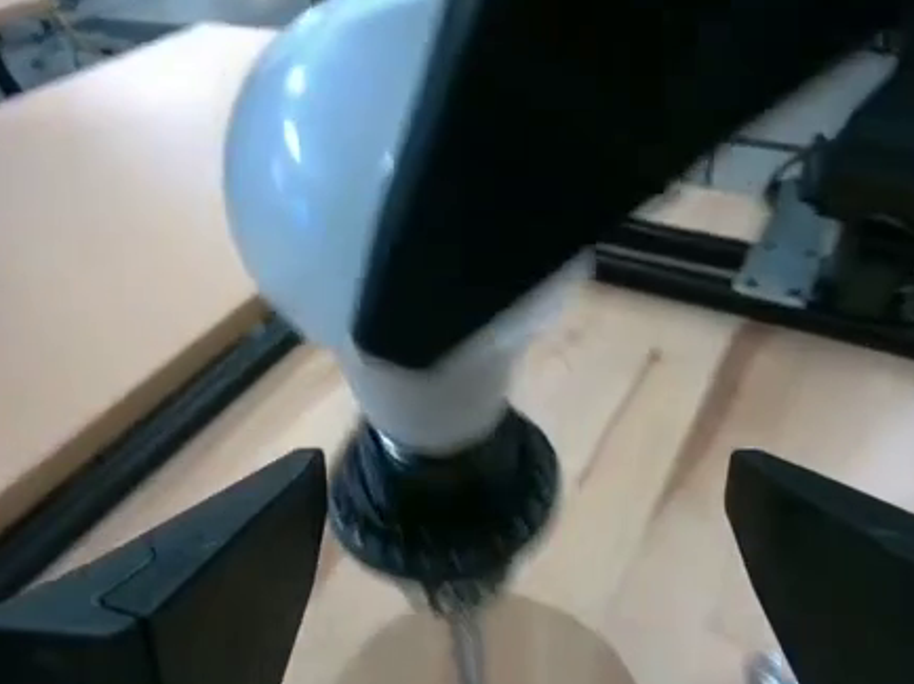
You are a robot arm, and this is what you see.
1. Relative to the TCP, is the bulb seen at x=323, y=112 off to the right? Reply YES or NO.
NO.
